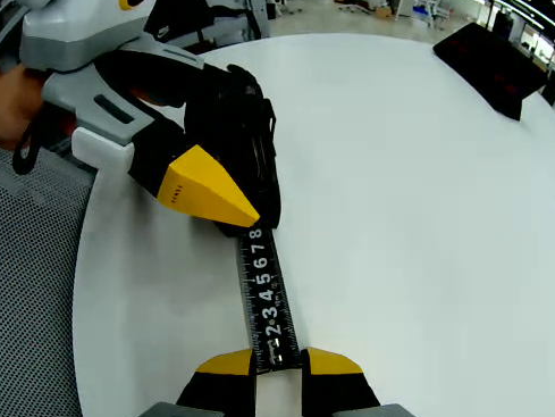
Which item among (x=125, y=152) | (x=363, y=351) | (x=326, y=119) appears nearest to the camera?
(x=125, y=152)

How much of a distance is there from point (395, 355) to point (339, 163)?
150 mm

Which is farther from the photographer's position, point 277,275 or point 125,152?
point 277,275

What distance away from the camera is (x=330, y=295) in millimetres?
137

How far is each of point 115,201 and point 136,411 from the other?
7.53 inches

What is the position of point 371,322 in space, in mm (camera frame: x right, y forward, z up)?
(57, 125, -67)

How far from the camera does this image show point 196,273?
6.08 inches

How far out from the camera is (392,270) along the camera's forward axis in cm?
14.1

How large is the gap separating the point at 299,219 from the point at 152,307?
0.402ft

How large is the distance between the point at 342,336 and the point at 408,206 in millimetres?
107

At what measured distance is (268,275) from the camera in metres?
0.122

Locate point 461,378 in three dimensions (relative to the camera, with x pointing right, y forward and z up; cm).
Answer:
(12.1, 9.1, -10.7)

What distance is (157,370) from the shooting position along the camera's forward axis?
11.8cm

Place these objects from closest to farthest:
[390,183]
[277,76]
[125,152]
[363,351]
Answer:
1. [125,152]
2. [363,351]
3. [390,183]
4. [277,76]

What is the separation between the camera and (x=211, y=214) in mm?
115

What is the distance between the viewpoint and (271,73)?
297 mm

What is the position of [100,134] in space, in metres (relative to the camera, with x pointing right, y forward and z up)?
(-0.081, 0.086, 0.036)

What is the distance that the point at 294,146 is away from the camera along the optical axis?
0.688ft

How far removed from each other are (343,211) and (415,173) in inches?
3.12

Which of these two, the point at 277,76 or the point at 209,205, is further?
the point at 277,76

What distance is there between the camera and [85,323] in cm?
13.7

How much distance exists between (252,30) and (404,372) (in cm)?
110.8
